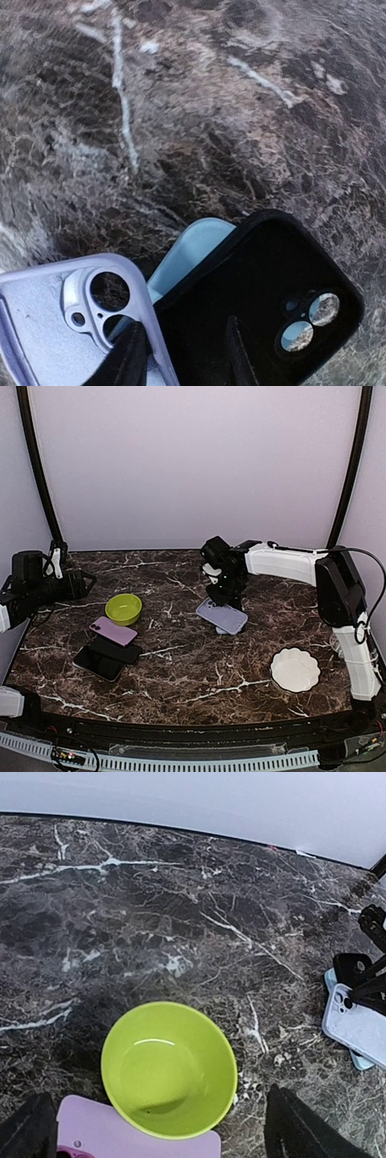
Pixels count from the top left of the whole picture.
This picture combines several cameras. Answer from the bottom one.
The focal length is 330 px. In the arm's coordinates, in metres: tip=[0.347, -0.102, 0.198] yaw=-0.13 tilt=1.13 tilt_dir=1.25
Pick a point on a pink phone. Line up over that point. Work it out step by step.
Pink phone: at (134, 1149)
Spot straight below the gripper: (81, 1137)
Gap right in the picture ≈ 0.042 m
Gap up in the picture ≈ -0.008 m
Picture right, in the arm's axes = (cos(yaw), sin(yaw)) = (cos(-0.13), sin(-0.13)) = (0.992, -0.130)
Picture up, in the arm's axes = (-sin(yaw), cos(yaw)) = (0.130, 0.992)
Move = gap right * picture right + gap up * picture up = 0.042 * (0.992, -0.130) + (-0.008) * (0.130, 0.992) = (0.041, -0.013) m
Goal = tip + move = (0.347, -0.102) + (0.041, -0.013) = (0.388, -0.115) m
Length of the move = sqrt(0.041^2 + (-0.013)^2) = 0.043 m
Lined up before moving (within 0.02 m)? 0.043 >= 0.02, so no
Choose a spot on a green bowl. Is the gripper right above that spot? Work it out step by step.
Green bowl: at (170, 1067)
Spot straight below the gripper: (81, 1137)
Gap right in the picture ≈ 0.075 m
Gap up in the picture ≈ 0.067 m
Picture right, in the arm's axes = (cos(yaw), sin(yaw)) = (cos(-0.13), sin(-0.13)) = (0.992, -0.130)
Picture up, in the arm's axes = (-sin(yaw), cos(yaw)) = (0.130, 0.992)
Move = gap right * picture right + gap up * picture up = 0.075 * (0.992, -0.130) + 0.067 * (0.130, 0.992) = (0.083, 0.057) m
Goal = tip + move = (0.347, -0.102) + (0.083, 0.057) = (0.430, -0.045) m
Length of the move = sqrt(0.083^2 + 0.057^2) = 0.101 m
Lined up (within 0.02 m)? 0.101 >= 0.02, so no
